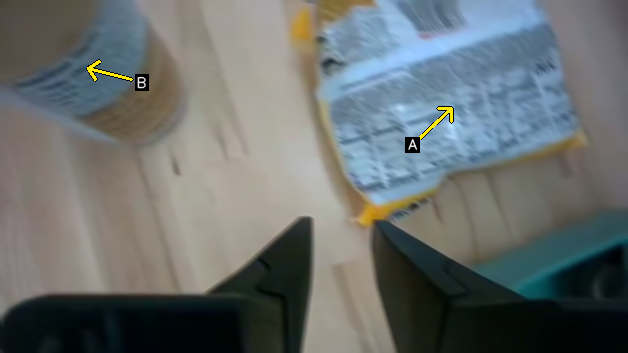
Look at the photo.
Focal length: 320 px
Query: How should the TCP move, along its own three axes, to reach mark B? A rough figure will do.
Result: That's 3 in left, 2 in up and 0 in forward.
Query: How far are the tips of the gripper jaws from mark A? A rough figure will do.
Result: 3 in from the fingertips.
